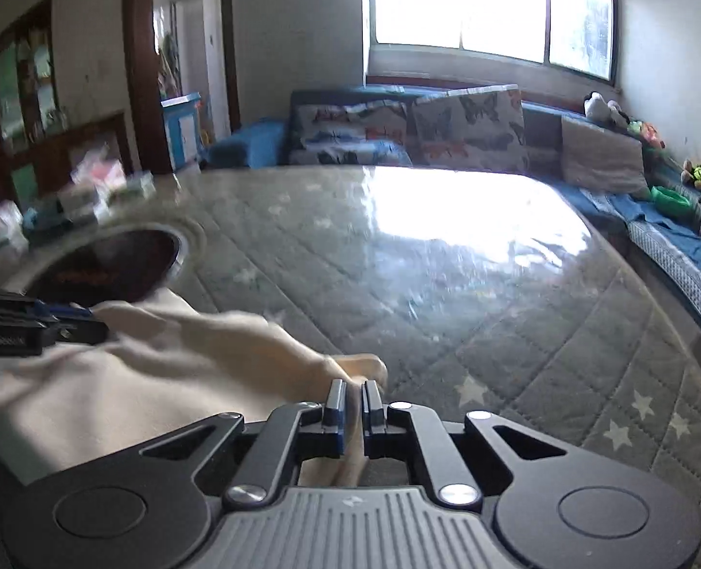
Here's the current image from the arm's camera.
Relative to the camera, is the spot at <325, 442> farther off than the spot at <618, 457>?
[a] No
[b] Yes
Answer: a
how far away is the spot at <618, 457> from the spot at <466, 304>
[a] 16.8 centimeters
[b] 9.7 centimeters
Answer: a
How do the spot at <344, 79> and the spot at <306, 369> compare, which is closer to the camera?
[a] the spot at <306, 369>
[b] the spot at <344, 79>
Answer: a
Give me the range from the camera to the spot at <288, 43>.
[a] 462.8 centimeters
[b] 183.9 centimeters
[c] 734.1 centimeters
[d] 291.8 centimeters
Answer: b
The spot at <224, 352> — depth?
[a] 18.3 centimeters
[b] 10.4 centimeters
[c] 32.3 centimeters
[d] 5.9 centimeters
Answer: a
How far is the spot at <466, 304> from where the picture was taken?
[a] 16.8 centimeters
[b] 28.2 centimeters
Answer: b
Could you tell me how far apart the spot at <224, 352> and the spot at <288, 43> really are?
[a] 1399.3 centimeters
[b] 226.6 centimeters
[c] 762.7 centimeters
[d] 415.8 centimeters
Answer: b
